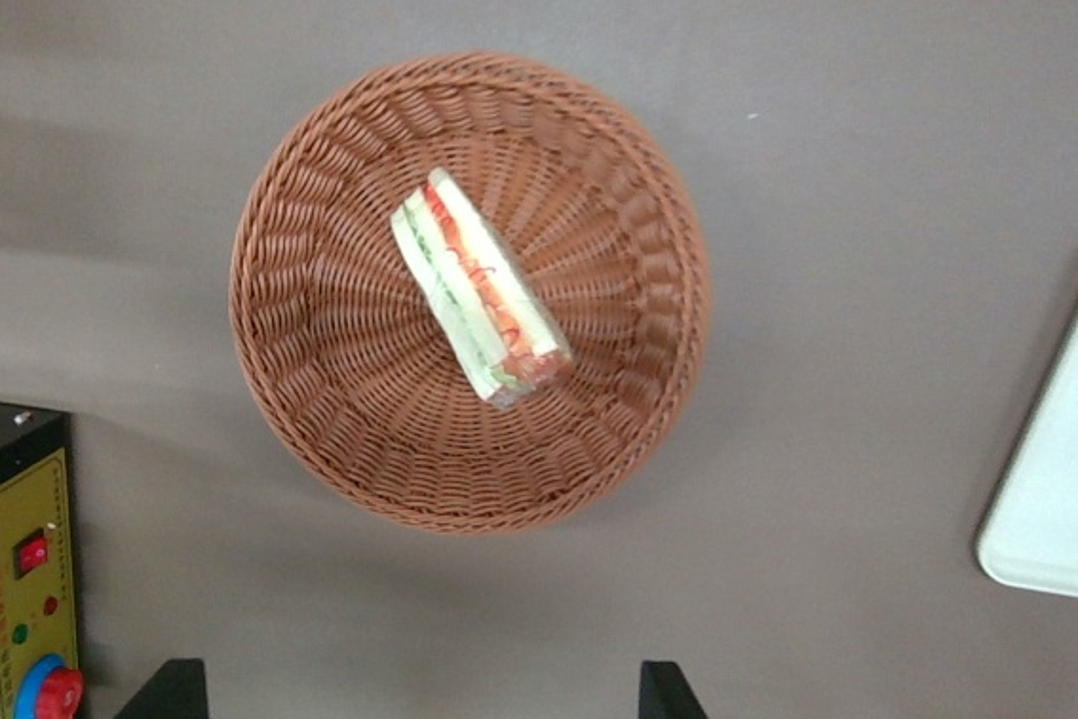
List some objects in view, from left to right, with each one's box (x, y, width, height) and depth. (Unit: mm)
1. brown wicker basket: [230, 53, 479, 480], 508 mm
2. wrapped sandwich: [392, 169, 180, 238], 389 mm

